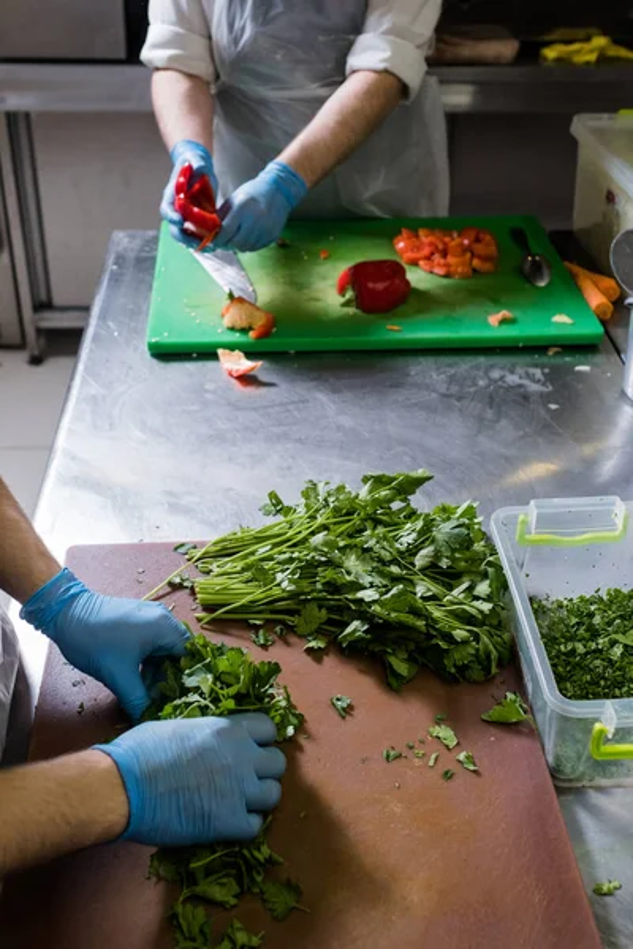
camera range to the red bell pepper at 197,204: 2.2 m
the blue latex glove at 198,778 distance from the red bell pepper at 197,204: 1.0 m
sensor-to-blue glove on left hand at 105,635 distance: 1.5 m
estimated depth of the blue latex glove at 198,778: 1.3 m
